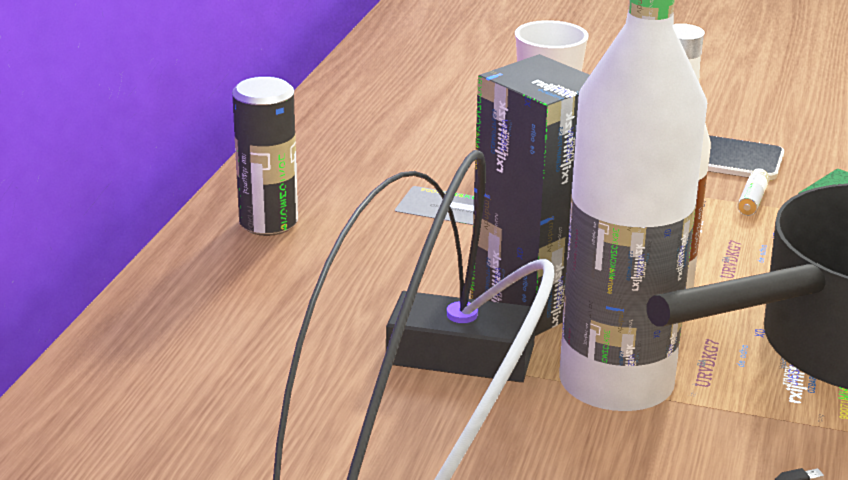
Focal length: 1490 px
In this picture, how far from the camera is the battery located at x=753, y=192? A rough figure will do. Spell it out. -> Fifty-four inches
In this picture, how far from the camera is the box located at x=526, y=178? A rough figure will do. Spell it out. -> Forty-five inches
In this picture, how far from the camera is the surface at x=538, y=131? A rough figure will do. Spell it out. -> Forty-four inches
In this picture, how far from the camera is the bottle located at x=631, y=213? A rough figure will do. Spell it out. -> Forty inches
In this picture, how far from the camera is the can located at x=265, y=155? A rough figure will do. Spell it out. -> Fifty-one inches
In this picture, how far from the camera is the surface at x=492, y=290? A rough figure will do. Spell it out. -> Forty-three inches
